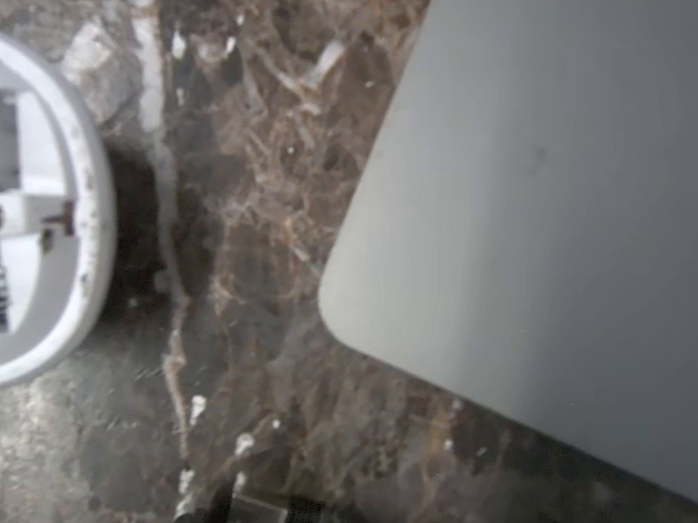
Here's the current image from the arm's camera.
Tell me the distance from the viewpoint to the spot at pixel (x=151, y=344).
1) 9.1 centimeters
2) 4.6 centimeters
1) 9.1 centimeters
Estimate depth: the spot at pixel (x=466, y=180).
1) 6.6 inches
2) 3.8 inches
2) 3.8 inches
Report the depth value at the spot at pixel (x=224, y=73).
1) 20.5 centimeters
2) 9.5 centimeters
2) 9.5 centimeters
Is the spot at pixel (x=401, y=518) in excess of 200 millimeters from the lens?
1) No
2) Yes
1) No
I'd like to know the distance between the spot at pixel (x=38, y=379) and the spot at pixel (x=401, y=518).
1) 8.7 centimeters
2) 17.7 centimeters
1) 8.7 centimeters
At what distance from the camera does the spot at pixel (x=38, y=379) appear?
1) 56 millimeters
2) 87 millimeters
2) 87 millimeters
